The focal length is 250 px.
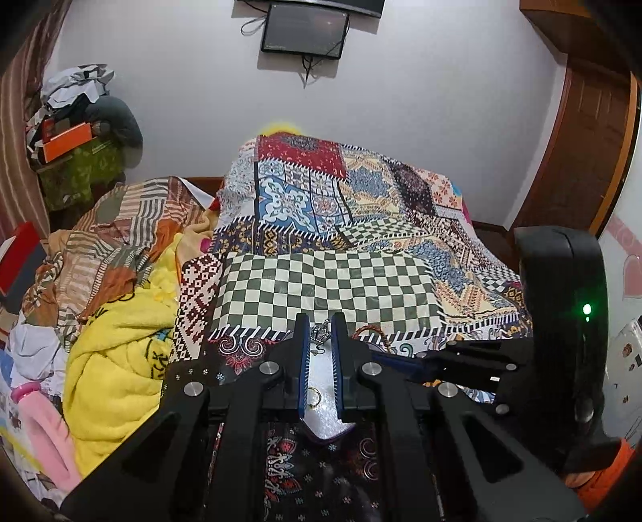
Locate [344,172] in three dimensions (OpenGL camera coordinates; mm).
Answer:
(59, 230, -633)

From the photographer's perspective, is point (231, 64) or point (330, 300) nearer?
point (330, 300)

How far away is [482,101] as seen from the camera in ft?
3.755

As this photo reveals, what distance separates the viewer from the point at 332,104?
3.790 ft

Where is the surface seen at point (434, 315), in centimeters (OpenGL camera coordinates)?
(12.9, -6.5, -25.7)

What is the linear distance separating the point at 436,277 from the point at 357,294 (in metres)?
0.115

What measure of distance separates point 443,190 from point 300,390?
823 millimetres

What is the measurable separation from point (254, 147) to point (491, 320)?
62.2 centimetres

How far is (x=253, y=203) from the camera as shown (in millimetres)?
447

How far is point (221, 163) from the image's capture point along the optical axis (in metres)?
1.287

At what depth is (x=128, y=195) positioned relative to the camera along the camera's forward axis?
0.658m

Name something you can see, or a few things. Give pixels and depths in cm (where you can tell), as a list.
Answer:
- gold ring [315,396]
- cluttered stand [76,137]
- small silver charm [321,332]
- patchwork bedspread [329,281]: 28.7 cm
- yellow towel [116,353]

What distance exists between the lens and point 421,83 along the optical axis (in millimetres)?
1084

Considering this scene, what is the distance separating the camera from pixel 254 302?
9.45 inches

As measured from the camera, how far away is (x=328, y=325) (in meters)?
0.254

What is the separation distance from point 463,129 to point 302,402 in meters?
1.806

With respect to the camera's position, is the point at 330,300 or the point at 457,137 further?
the point at 457,137

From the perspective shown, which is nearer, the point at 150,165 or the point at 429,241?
the point at 429,241
